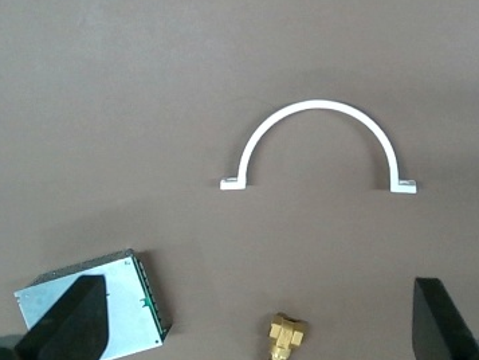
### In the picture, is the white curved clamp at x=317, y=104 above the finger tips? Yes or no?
yes

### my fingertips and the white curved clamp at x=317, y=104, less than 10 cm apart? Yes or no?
no

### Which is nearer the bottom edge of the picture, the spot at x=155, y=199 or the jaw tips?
the jaw tips

